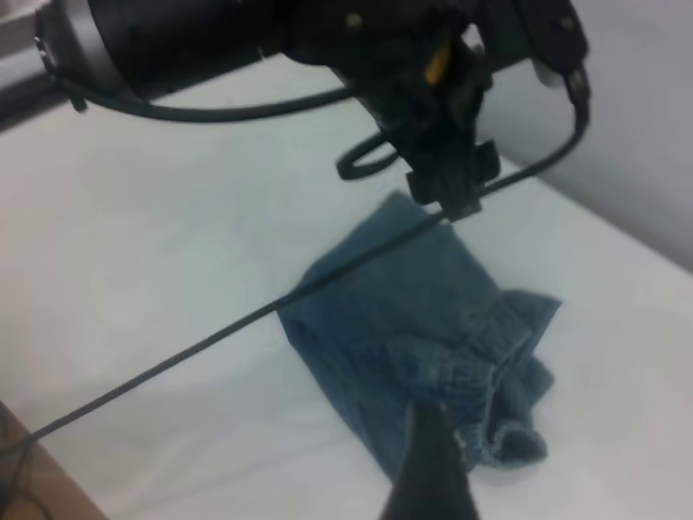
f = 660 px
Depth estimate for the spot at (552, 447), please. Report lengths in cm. 63.6 centimeters
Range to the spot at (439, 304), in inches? 25.2 inches
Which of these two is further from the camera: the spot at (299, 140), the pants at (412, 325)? the spot at (299, 140)
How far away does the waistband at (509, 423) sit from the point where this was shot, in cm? 57.4 centimeters
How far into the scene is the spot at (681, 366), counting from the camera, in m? 0.672 meters
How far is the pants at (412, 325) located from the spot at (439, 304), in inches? 1.5 inches
